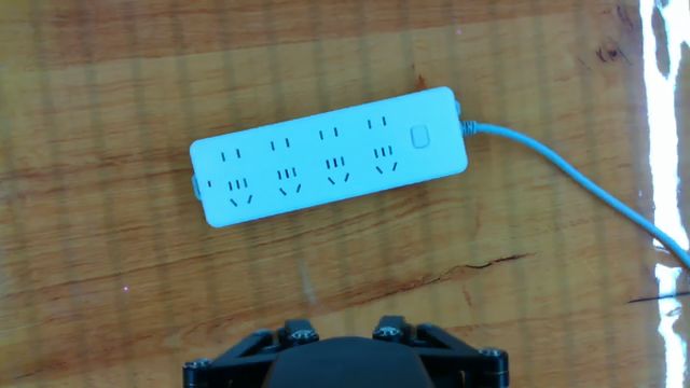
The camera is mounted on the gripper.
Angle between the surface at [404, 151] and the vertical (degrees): 89°
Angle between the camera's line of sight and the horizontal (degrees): 88°
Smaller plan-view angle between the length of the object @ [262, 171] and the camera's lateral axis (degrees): 13°
